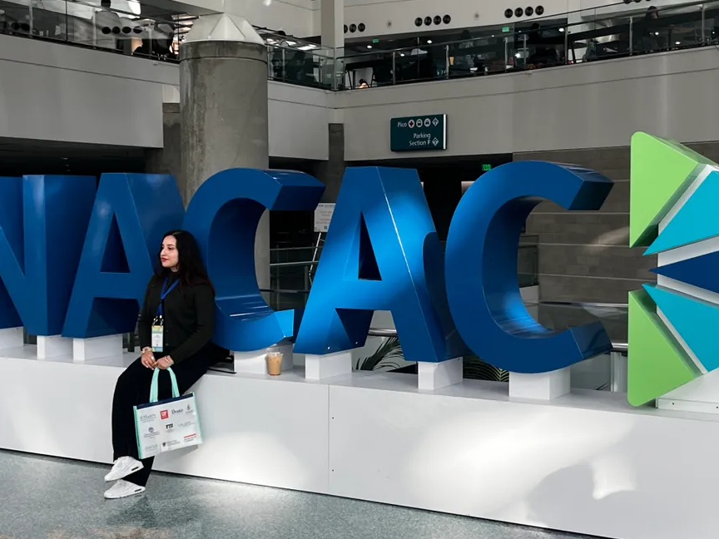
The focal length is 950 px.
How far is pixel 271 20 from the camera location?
85.1 ft

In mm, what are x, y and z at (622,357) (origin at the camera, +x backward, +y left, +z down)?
(-5348, -1493, 498)

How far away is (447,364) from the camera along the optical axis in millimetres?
5335

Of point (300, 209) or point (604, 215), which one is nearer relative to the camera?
point (300, 209)

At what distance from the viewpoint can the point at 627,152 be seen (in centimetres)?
1468

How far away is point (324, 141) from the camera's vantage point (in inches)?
820

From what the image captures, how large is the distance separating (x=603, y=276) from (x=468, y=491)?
428 inches

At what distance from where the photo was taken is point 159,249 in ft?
19.9

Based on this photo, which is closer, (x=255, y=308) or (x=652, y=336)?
(x=652, y=336)

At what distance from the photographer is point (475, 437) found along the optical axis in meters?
4.95

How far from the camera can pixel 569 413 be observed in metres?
4.67

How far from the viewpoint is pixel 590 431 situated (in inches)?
182

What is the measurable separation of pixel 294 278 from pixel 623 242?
17.7 ft

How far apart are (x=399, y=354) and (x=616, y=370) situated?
3690 mm

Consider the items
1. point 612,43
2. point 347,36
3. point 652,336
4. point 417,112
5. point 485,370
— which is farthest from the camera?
point 347,36

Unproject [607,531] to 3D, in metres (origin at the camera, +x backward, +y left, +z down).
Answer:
(-4.58, -1.20, 1.26)

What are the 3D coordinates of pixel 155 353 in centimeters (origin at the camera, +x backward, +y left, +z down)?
(-568, 120, 49)

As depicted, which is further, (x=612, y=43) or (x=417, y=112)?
(x=417, y=112)

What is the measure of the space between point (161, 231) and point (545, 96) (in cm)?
1111

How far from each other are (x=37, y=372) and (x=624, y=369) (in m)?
3.80

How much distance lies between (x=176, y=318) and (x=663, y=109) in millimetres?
10747

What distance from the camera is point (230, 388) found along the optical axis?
5727 millimetres

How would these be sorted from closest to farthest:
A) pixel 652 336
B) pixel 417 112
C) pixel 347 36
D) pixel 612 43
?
1. pixel 652 336
2. pixel 612 43
3. pixel 417 112
4. pixel 347 36
